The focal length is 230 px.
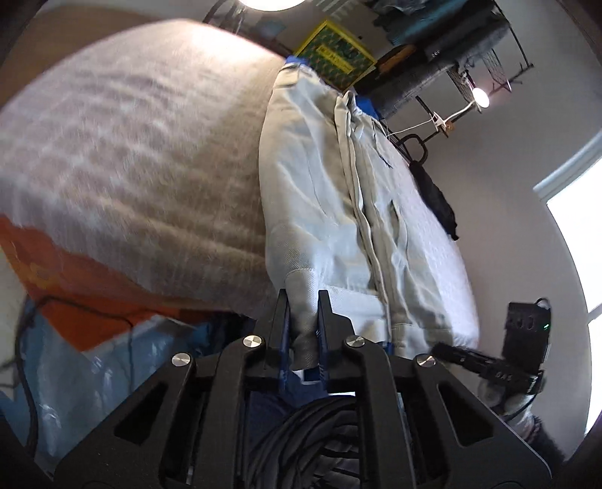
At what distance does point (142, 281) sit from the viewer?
14.6 cm

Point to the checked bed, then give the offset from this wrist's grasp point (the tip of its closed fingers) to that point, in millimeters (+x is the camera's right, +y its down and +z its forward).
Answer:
[131, 158], offset (-143, -103, 20)

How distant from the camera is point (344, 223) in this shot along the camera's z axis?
241mm

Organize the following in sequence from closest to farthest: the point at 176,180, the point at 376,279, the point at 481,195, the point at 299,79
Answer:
the point at 176,180 → the point at 376,279 → the point at 299,79 → the point at 481,195

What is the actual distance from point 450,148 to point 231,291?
209.9 centimetres

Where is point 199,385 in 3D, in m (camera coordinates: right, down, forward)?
(-0.035, 0.051, 0.063)

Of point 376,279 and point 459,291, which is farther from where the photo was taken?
point 459,291

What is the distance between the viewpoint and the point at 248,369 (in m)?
0.07

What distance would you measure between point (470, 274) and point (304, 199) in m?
1.46

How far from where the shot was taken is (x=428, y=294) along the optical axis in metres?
0.25

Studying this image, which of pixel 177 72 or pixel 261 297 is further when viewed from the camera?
pixel 177 72

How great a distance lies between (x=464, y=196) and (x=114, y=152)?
184.3cm

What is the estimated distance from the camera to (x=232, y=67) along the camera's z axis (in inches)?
12.77

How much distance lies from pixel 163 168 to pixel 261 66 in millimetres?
390

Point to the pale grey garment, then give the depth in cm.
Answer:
(331, 210), 24.1 cm

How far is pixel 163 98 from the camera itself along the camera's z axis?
0.20m

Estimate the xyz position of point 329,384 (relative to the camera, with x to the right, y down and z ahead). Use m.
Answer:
(0.010, 0.051, 0.069)

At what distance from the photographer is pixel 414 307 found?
0.737ft

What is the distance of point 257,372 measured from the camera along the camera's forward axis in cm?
6.8
